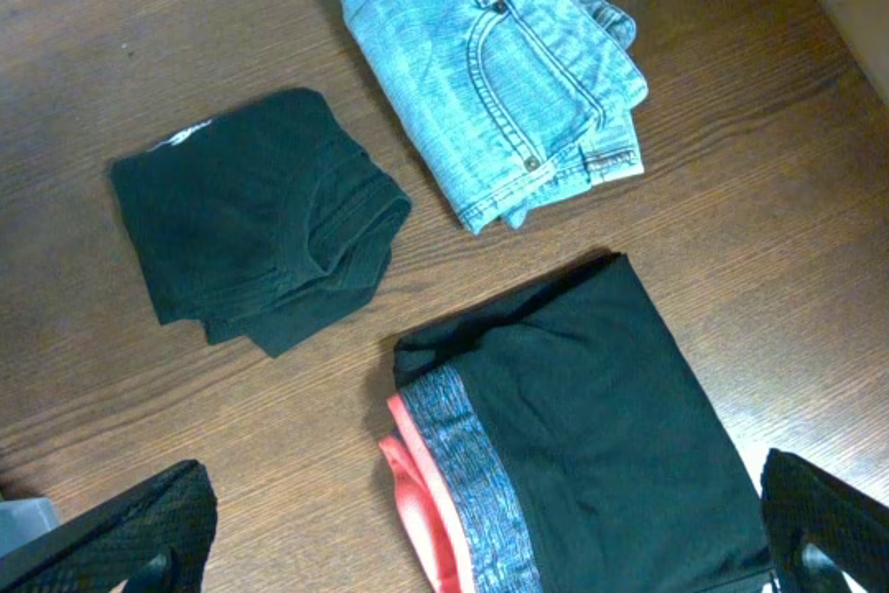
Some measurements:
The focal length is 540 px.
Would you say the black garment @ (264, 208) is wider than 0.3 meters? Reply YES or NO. NO
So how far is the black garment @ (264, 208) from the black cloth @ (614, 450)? Approximately 0.266 meters
